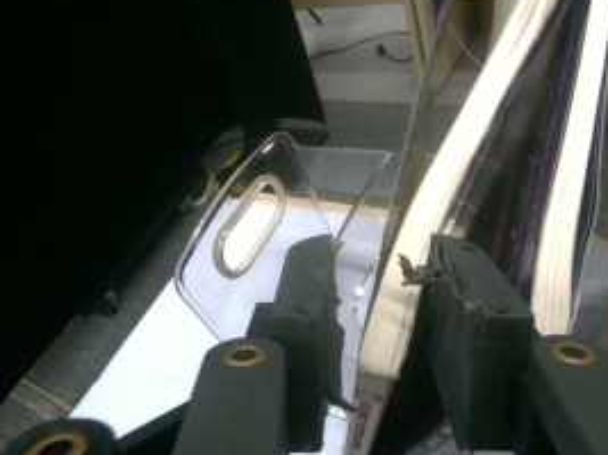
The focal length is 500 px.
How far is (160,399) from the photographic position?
410mm

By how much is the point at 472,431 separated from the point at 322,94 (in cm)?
197.3

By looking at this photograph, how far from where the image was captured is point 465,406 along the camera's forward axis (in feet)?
0.25

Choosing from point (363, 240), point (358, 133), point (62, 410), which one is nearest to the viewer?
point (363, 240)

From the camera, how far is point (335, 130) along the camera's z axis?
176.6cm

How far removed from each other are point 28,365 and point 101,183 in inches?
19.80

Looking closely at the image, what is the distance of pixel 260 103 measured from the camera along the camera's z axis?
1.57m

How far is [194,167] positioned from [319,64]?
0.83 m

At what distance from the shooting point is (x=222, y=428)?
0.184 feet

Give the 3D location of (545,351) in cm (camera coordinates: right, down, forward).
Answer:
(3.4, 1.8, 6.8)

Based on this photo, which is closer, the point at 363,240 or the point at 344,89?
the point at 363,240

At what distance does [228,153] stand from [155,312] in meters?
1.29

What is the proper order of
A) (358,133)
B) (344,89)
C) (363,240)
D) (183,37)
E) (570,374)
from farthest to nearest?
(344,89)
(358,133)
(183,37)
(363,240)
(570,374)

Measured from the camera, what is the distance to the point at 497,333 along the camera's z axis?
0.07 meters

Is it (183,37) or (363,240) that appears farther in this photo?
(183,37)

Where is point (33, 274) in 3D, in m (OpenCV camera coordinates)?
(-0.662, 0.115, 1.253)

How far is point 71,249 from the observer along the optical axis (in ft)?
4.36

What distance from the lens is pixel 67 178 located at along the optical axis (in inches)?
50.08

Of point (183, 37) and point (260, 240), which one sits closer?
point (260, 240)

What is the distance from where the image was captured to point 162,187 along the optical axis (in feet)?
5.04

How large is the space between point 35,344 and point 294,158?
3.972 ft

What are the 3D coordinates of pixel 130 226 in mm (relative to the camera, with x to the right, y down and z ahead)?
(-499, -3, 1473)

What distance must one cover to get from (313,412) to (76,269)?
141.7 centimetres
